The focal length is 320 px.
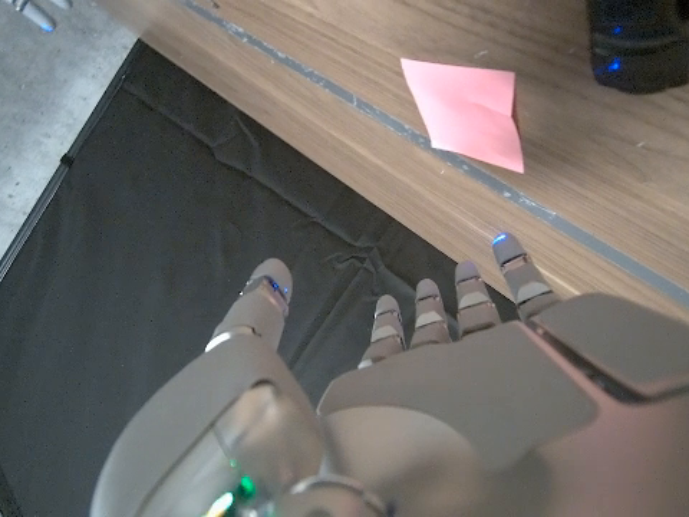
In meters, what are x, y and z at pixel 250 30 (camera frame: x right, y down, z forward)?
(-0.094, -0.210, 0.327)

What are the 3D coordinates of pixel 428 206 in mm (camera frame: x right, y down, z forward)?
(102, -58, 387)

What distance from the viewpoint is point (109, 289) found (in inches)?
26.01

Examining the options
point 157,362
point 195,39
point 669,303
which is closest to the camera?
point 669,303

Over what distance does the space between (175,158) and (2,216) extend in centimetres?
43.0

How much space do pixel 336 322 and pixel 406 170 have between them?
25.9 cm

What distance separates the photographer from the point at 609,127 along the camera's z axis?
0.15m

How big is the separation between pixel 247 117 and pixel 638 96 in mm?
665

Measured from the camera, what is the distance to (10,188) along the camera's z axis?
2.399ft

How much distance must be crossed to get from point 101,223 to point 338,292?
0.57 m

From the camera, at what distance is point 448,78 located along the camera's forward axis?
0.19 m

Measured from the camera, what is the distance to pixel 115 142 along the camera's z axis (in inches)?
29.47

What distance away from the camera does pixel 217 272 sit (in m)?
0.60

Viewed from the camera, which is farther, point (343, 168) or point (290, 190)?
point (290, 190)

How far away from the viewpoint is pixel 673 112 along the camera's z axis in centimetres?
12.7

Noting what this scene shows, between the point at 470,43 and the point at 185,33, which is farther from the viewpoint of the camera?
the point at 185,33

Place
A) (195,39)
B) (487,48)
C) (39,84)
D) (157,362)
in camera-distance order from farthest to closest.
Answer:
(39,84)
(157,362)
(195,39)
(487,48)

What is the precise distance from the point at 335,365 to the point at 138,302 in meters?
0.42

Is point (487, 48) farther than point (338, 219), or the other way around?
point (338, 219)

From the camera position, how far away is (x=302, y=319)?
1.734 feet

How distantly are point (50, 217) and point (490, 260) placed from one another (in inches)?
36.70

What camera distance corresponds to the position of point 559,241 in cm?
25.9

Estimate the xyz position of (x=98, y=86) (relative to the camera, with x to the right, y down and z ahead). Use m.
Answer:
(-0.558, -0.357, 0.742)
